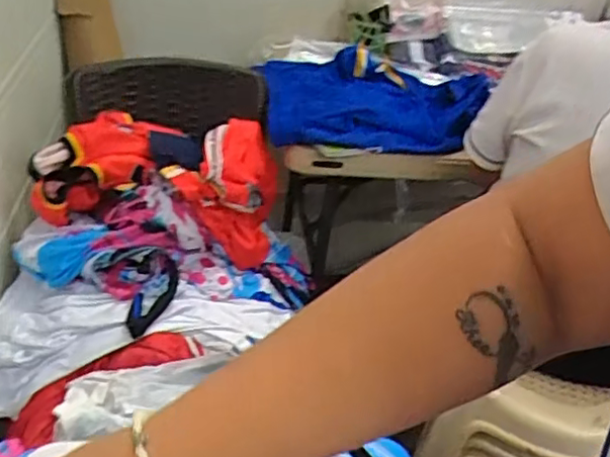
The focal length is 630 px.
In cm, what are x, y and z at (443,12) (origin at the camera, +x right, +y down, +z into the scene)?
(31.7, -49.4, 145.1)

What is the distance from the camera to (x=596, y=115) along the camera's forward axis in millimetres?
819

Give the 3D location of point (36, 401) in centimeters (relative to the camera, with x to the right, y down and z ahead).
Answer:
(-37.4, 24.2, 88.5)

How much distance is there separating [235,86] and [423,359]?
0.94 metres

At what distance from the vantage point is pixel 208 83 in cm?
112.8

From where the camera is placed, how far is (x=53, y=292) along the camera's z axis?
3.149ft

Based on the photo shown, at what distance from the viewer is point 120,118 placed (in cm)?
106.6

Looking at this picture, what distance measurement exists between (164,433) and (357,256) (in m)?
1.64

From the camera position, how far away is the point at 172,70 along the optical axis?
3.579 feet

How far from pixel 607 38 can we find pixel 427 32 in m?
0.71

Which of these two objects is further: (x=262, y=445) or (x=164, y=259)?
(x=164, y=259)

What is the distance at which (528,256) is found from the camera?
28.1cm

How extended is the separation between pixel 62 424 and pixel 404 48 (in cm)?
113.4

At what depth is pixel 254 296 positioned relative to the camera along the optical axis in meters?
1.09

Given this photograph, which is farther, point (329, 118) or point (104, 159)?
point (329, 118)

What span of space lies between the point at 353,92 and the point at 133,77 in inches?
16.65

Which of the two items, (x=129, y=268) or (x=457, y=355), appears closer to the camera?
(x=457, y=355)

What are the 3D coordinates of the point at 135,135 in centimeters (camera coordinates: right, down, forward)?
(-27.4, -14.9, 102.5)

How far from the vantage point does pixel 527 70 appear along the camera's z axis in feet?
2.87

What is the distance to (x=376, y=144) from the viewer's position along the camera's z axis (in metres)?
1.10

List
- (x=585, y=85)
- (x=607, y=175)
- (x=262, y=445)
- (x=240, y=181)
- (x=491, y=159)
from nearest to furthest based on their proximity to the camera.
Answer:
(x=607, y=175) → (x=262, y=445) → (x=585, y=85) → (x=491, y=159) → (x=240, y=181)

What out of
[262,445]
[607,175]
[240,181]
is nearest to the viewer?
[607,175]

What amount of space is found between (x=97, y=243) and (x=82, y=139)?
18.5 cm
